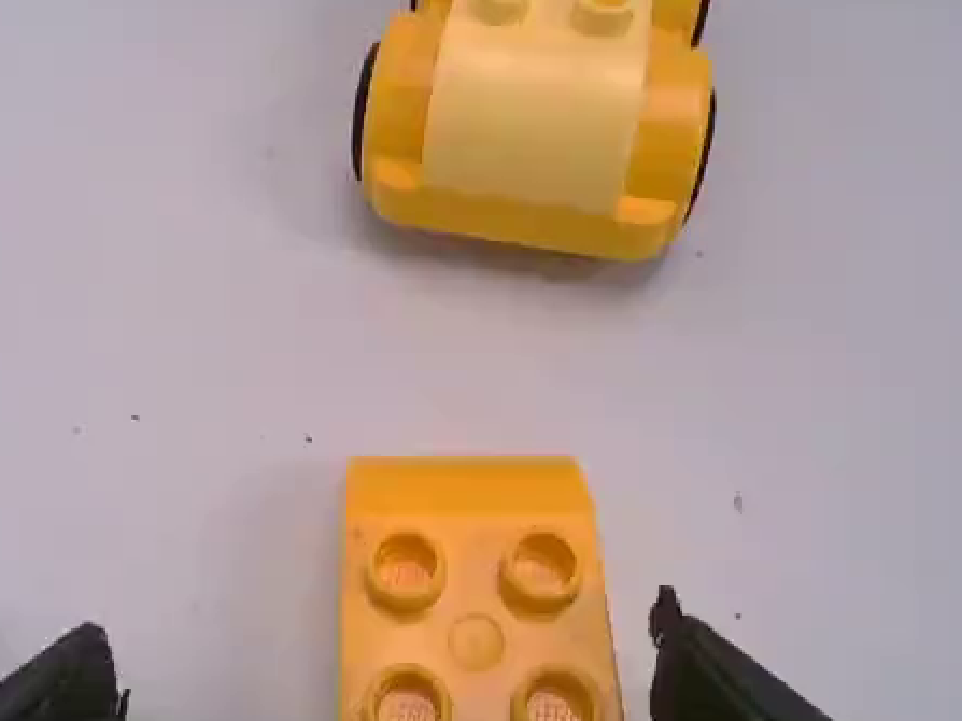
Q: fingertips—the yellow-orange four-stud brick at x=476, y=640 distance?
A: 1.1 cm
